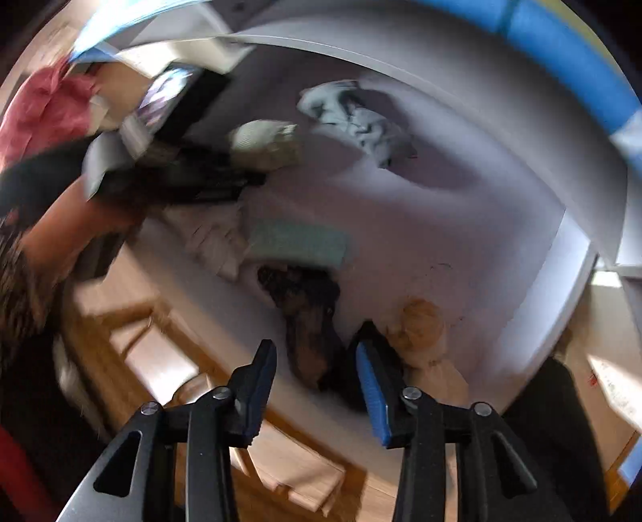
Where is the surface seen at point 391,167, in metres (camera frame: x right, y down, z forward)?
(0.084, -0.121, 0.247)

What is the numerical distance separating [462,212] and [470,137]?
0.10m

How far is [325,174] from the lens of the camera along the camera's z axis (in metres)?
0.26

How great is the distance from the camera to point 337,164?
26.0 centimetres

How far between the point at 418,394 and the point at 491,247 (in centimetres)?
23.0

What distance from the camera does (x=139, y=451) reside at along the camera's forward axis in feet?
0.14

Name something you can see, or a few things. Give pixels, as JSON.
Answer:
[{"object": "blue garment", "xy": [353, 121]}, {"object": "hat", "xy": [265, 147]}, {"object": "dark patterned cloth", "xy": [309, 313]}]

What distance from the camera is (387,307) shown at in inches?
9.83

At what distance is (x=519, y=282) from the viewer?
21.4 centimetres

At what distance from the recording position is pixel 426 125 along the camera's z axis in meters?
0.23

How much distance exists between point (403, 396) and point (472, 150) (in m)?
0.29

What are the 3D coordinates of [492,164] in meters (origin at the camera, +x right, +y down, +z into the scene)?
(0.211, -0.134, 0.216)

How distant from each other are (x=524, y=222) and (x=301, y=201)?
0.27 meters

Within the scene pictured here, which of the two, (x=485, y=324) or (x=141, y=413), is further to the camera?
(x=485, y=324)

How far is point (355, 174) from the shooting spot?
25.6cm

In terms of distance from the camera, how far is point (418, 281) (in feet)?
0.80

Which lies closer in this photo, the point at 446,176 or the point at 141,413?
the point at 141,413
